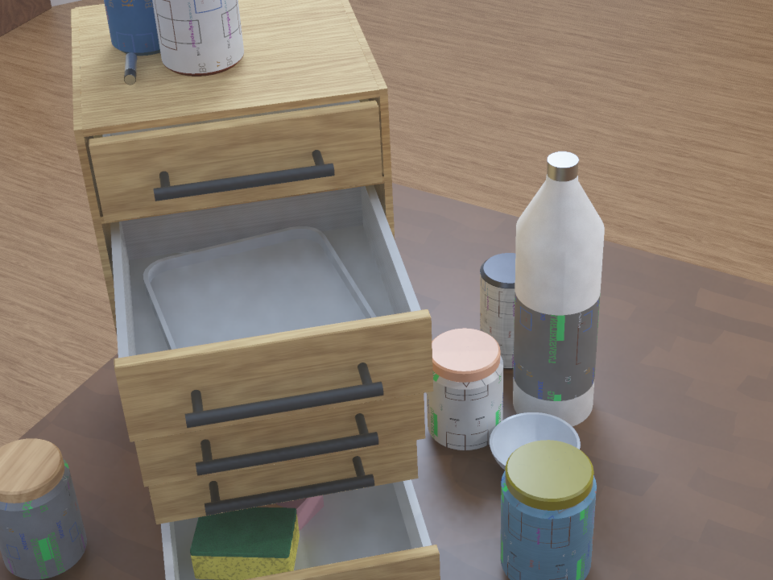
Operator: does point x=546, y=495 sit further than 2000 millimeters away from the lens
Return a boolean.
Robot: false
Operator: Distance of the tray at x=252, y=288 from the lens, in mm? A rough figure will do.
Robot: 1182 millimeters
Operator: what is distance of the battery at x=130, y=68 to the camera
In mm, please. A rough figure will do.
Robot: 1153 millimeters
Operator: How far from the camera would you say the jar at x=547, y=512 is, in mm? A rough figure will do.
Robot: 1168 millimeters
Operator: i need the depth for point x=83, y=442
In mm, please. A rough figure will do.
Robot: 1432 millimeters
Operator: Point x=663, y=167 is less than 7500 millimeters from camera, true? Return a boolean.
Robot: true
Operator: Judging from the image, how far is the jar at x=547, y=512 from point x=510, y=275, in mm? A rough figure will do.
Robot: 346 millimeters
